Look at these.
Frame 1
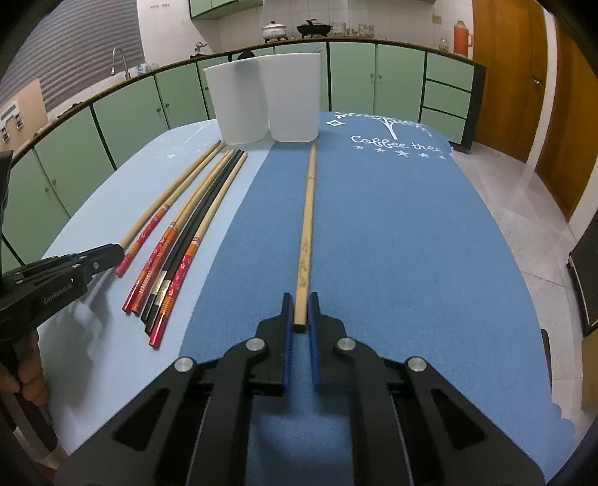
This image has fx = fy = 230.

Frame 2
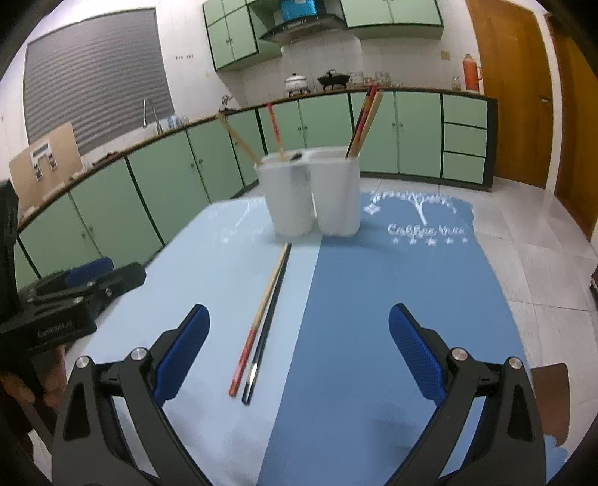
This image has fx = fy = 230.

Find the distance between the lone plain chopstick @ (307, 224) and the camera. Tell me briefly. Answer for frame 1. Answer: 165 millimetres from the camera.
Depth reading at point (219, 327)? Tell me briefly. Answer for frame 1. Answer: Somewhere near 120 millimetres.
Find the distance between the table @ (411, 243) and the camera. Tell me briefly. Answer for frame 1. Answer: Around 154 millimetres.
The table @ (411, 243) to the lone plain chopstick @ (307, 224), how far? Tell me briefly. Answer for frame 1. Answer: Straight line: 78 millimetres.
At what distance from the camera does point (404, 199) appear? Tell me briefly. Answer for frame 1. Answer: Maybe 188 millimetres.
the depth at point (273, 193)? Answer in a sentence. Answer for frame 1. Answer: It's about 204 millimetres away.
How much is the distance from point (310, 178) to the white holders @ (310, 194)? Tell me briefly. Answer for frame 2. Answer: Straight line: 33 millimetres.
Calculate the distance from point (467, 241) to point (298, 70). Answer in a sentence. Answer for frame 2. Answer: It's about 2538 millimetres.
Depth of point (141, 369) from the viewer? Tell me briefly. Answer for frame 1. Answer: 98 millimetres.
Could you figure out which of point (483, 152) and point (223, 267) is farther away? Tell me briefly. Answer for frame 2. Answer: Point (483, 152), I'd say.
